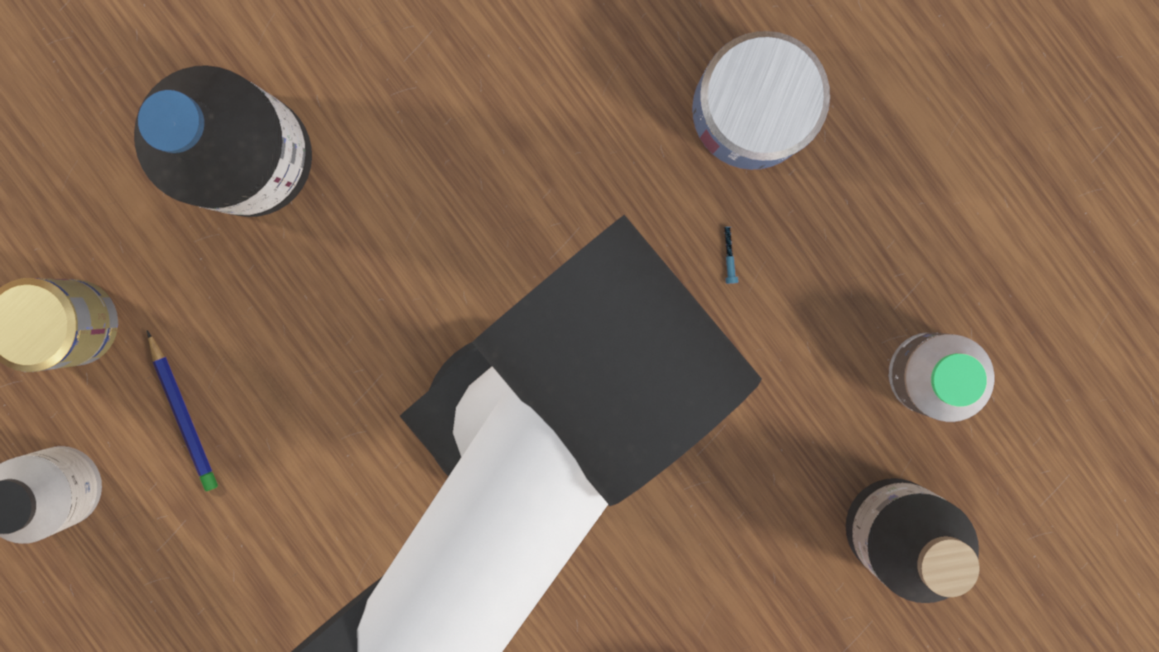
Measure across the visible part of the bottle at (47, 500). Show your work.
Physical span ≈ 4.7 cm
Edges: (34, 453), (57, 531)
Apparent span = √((57 − 34)² + (531 − 453)²) = 81 px
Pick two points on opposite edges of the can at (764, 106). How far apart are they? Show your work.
Physical span ≈ 7.3 cm
Edges: (724, 46), (795, 152)
Apparent span = √((795 − 724)² + (152 − 46)²) = 128 px
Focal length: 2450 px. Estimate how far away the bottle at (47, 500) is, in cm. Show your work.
Depth = focal length × physical span ÷ apparent span = 2450 × 4.7 ÷ 81 = 142.2 cm
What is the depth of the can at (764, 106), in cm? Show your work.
Depth = focal length × physical span ÷ apparent span = 2450 × 7.3 ÷ 128 = 139.7 cm
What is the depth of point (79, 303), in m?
1.41
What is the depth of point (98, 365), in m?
1.51
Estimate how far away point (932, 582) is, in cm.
128.1
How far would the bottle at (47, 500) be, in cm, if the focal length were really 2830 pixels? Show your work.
Depth = focal length × physical span ÷ apparent span = 2830 × 4.7 ÷ 81 = 164.2 cm
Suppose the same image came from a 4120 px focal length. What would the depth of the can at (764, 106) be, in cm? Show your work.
Depth = focal length × physical span ÷ apparent span = 4120 × 7.3 ÷ 128 = 235.0 cm
